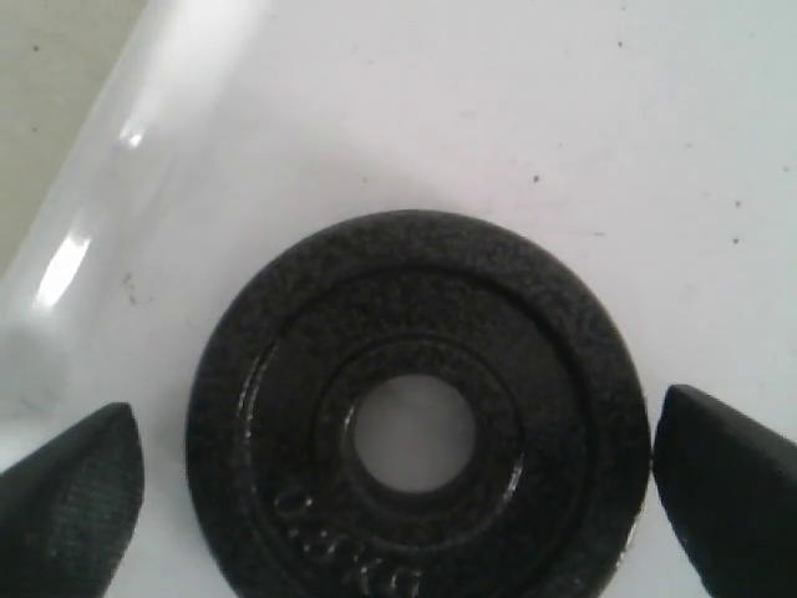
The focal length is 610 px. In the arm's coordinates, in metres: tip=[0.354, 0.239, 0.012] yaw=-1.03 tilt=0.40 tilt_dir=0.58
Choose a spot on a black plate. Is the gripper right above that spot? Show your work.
Black plate: at (417, 417)
Going straight down, the gripper lands at: (394, 424)
Gap right in the picture ≈ 0.005 m
Gap up in the picture ≈ 0.001 m
Picture right, in the arm's axes = (cos(yaw), sin(yaw)) = (cos(-1.03), sin(-1.03)) = (0.515, -0.857)
Picture up, in the arm's axes = (-sin(yaw), cos(yaw)) = (0.857, 0.515)
Move = gap right × picture right + gap up × picture up = 0.005 × (0.515, -0.857) + 0.001 × (0.857, 0.515) = (0.003, -0.004) m
Target = tip + move = (0.354, 0.239) + (0.003, -0.004) = (0.357, 0.235) m
Distance to move = √(0.003² + (-0.004)²) = 0.005 m
Lined up (within 0.02 m)? 0.005 < 0.02, so yes
